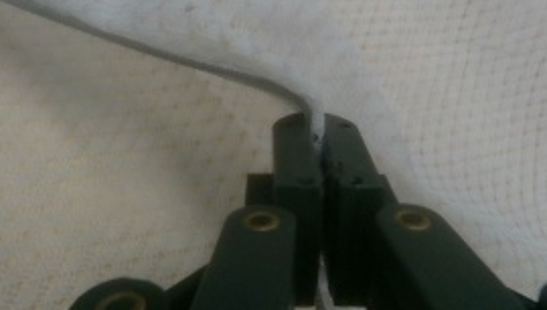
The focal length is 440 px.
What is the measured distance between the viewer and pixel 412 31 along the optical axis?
0.180 metres

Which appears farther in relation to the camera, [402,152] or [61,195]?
[402,152]

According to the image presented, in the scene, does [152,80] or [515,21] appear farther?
[515,21]

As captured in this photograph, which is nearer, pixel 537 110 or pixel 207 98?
pixel 207 98

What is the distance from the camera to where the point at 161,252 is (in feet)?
0.410

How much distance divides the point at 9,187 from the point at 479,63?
0.589 ft

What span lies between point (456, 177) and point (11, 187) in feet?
0.485

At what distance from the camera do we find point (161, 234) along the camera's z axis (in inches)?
4.99

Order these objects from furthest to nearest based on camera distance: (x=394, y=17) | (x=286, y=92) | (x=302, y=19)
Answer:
1. (x=394, y=17)
2. (x=302, y=19)
3. (x=286, y=92)

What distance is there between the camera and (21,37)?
0.377 ft

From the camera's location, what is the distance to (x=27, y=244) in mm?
116

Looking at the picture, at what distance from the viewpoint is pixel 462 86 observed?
0.589 ft

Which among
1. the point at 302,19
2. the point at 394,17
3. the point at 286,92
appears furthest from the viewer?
the point at 394,17

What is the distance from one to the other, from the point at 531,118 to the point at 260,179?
0.149 meters

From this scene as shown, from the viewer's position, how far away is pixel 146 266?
4.83 inches

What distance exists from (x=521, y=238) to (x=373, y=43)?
90 mm

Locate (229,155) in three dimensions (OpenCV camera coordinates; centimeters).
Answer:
(-1.2, 0.0, 12.2)

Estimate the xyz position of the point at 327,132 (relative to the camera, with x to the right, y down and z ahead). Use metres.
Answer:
(0.012, -0.005, 0.096)

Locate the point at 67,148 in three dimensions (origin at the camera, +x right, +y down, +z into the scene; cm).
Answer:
(-5.9, -0.2, 12.6)

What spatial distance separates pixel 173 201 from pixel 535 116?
157 mm

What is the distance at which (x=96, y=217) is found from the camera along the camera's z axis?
123 millimetres

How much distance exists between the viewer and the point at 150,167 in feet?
0.378
